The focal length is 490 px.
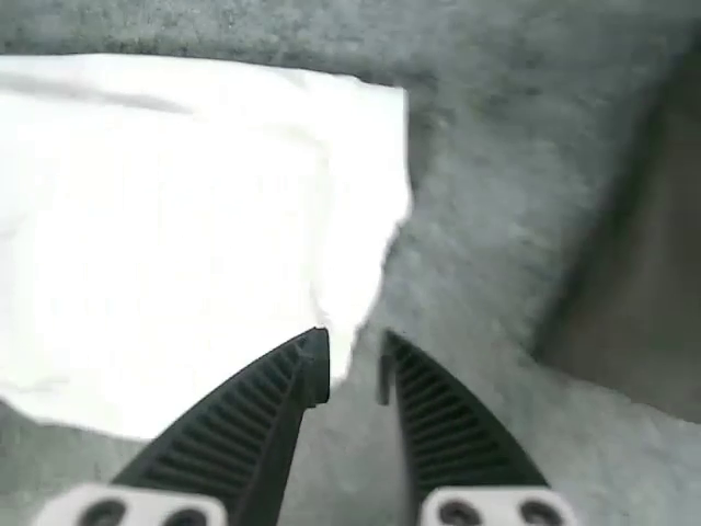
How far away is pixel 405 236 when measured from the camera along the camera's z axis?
8.74 inches

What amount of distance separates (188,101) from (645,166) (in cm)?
18.9

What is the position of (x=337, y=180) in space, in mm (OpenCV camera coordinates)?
(-10, -36, 211)

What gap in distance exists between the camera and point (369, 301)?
0.746 ft

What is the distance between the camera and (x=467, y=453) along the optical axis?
8.8cm

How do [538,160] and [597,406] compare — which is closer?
[538,160]

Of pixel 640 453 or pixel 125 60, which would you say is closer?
pixel 125 60

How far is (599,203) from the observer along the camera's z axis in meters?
0.22

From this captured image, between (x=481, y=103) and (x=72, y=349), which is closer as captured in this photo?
(x=481, y=103)

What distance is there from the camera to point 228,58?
0.20 meters

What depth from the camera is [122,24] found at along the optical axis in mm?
200

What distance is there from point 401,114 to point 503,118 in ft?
0.14

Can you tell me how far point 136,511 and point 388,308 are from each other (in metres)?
0.17

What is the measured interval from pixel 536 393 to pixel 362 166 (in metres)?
0.14

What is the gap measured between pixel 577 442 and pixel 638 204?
12.4 centimetres

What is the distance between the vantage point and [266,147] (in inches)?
8.20

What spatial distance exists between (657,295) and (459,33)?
13.8cm

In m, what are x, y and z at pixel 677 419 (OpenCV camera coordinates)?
(0.159, 0.078, 0.248)

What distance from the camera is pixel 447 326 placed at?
9.21 inches

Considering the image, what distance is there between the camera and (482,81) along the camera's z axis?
204 mm

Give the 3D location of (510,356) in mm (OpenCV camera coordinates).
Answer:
(72, 45, 238)
